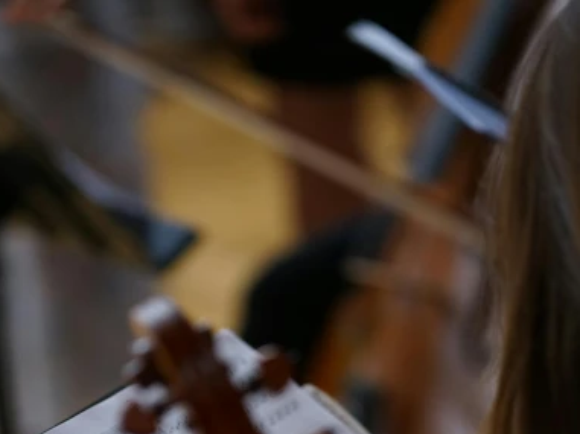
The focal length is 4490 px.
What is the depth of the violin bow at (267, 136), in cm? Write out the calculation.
Edges: (45, 20), (478, 240)
Real span ~ 36.9 cm
Span in the image = sqrt((478 - 45)**2 + (240 - 20)**2) = 486 px
Depth = focal length * real span / span in the image = 4490 * 36.9 / 486 = 340.9 cm
